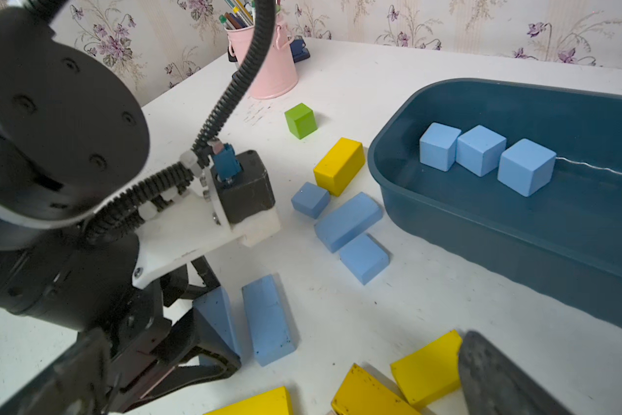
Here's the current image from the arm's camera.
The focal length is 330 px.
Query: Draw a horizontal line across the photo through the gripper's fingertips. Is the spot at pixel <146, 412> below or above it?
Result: below
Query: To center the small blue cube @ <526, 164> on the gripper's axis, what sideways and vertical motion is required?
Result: 8.2 inches to the right; 1.7 inches down
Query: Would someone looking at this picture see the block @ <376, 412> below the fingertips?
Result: yes
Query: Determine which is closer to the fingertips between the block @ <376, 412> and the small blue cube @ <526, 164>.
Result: block
